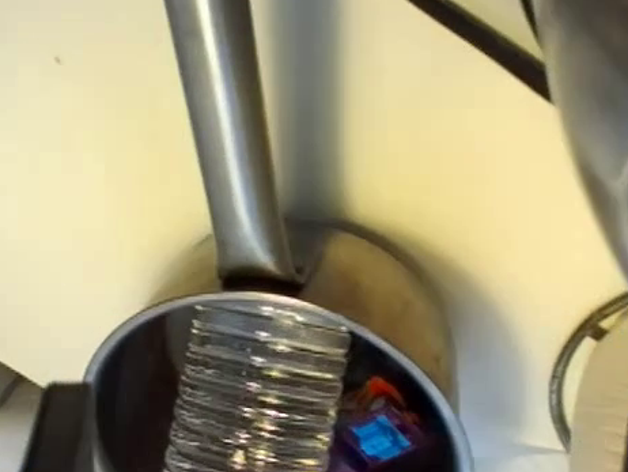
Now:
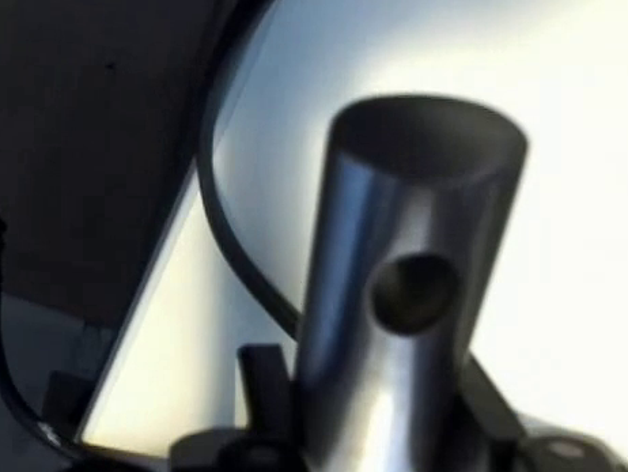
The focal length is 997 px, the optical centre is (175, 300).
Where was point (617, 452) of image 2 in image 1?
out of view
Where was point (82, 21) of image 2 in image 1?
out of view
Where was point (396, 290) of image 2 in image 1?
moved
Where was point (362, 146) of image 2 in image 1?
moved
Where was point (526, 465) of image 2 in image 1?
on the gripper
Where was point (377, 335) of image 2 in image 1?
moved
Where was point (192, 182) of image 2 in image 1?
out of view
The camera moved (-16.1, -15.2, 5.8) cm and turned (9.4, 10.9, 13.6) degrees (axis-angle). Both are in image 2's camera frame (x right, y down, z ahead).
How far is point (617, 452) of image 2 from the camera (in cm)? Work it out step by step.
In image 1: out of view, so can't triangulate
Estimated depth ≈ 28.9 cm
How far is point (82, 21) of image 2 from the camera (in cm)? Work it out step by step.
In image 1: out of view, so can't triangulate
Estimated depth ≈ 99.0 cm
